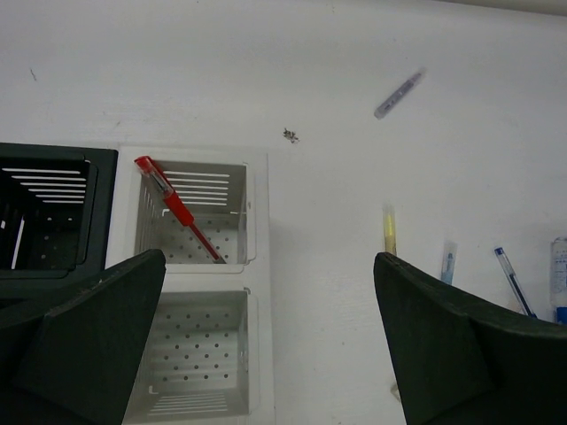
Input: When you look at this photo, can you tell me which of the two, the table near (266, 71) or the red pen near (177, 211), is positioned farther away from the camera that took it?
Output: The table is the more distant one.
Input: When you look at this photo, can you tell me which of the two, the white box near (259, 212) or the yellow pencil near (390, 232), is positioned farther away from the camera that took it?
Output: The yellow pencil is the more distant one.
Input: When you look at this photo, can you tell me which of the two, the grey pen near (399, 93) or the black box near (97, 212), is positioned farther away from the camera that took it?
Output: The grey pen is the more distant one.
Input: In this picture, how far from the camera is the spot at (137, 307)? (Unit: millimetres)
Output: It's 124 mm away.
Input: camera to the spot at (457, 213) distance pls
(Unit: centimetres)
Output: Roughly 43 cm.
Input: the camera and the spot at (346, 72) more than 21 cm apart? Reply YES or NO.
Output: YES
